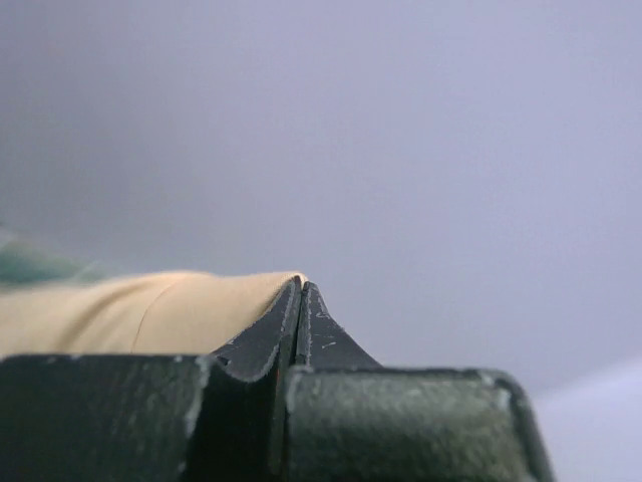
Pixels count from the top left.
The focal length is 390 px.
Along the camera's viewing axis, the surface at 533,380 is 85.3cm out.
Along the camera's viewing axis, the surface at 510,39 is 38.1cm out.
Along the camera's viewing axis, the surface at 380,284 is 66.0cm out.
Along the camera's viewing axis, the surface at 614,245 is 56.0cm out.
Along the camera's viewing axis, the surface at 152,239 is 62.3cm out.
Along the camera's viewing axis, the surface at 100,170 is 53.3cm out.
